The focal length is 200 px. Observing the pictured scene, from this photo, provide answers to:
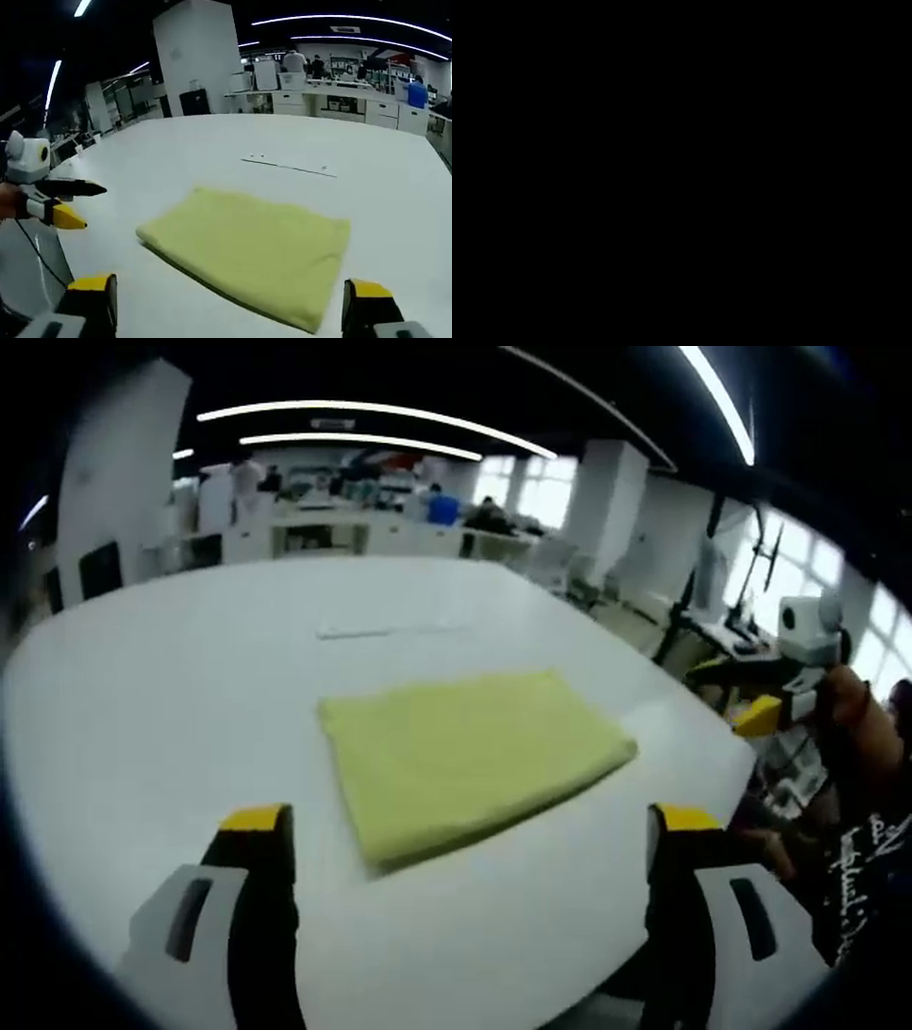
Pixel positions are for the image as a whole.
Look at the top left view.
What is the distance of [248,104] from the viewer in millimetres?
3184

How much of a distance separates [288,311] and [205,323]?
0.11 meters

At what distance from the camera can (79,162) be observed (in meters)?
1.10

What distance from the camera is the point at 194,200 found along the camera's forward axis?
0.47 m

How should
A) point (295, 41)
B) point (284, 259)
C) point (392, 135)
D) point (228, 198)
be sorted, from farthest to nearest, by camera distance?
point (295, 41) → point (392, 135) → point (228, 198) → point (284, 259)

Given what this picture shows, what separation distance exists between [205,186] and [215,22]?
3319 mm

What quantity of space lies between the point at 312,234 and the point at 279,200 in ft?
0.41

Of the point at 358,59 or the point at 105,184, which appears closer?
the point at 105,184

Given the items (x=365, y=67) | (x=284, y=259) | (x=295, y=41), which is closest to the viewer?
(x=284, y=259)

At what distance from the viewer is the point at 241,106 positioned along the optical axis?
313.0 centimetres

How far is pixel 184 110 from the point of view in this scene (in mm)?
2879

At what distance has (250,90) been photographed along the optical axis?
258.2 centimetres

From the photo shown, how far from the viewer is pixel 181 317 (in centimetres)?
21.3

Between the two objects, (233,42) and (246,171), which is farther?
(233,42)

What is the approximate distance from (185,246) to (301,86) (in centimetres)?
238.4

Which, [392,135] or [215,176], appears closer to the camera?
[215,176]

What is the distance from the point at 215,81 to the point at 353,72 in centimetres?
428.1

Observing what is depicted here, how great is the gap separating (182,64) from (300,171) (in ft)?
9.63

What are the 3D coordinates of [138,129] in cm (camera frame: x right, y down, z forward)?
(-74.9, -35.2, 157.2)

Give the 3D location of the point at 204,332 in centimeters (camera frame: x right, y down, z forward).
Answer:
(-2.8, 20.9, 19.2)

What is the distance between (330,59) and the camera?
497.6 centimetres

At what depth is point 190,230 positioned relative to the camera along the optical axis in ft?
1.24

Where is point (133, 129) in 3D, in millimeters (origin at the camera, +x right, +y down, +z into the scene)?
(-835, -374, 1649)
